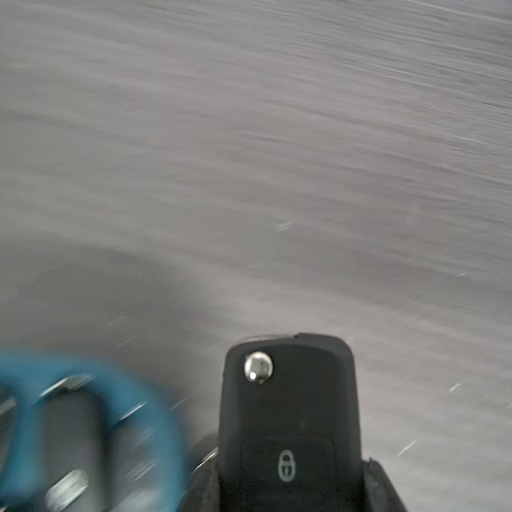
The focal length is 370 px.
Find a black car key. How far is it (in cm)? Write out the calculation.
Position in the image: (291, 447)
Edges: (216, 464), (362, 464)
Size in the image = 362 - 216 = 146 px
Actual size: about 3.1 cm
Distance = focal length * actual size / size in the image = 370 * 3.1 / 146 = 7.9 cm
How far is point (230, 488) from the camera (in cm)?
7.6
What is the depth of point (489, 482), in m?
0.205
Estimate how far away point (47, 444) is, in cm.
19.2
